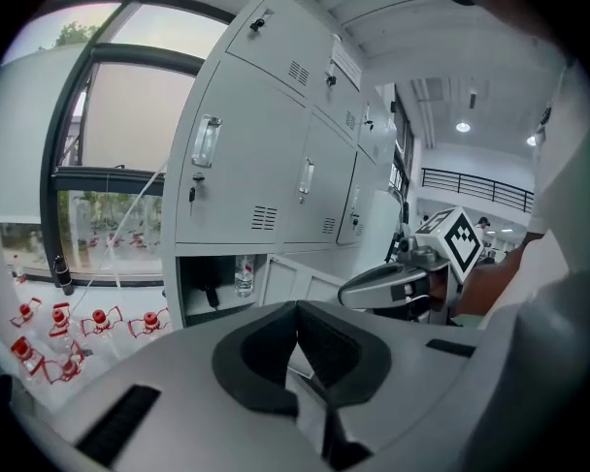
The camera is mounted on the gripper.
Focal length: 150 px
**Which is the far one, pixel <364, 141> or pixel <381, 232>? Answer in a sentence.**
My answer is pixel <381, 232>.

**How far off is pixel <235, 191> from whoever took this picture? Answer in a sentence.**
It's 0.317 m away.

**Camera-to-pixel <181, 138> range? Answer in a sentence.**
It's roughly 0.209 m from the lens.

**Check whether the distance from the camera to pixel <237, 244> exceeds 0.7 m. Reply YES or NO.**
NO.

**How far is pixel <223, 212> from where the picture was taken? Answer in a sentence.**
The camera is 0.315 m from pixel <223, 212>.

